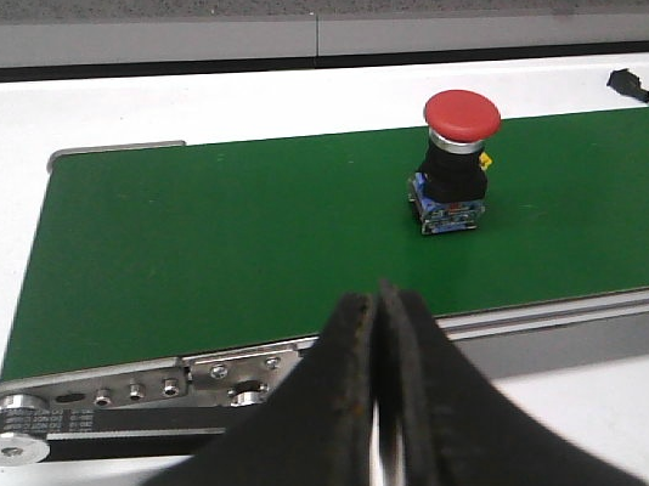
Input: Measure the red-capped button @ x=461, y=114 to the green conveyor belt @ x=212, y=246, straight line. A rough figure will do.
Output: 15 centimetres
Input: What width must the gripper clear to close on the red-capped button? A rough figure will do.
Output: 4 centimetres
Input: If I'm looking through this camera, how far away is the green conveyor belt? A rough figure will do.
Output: 32 centimetres
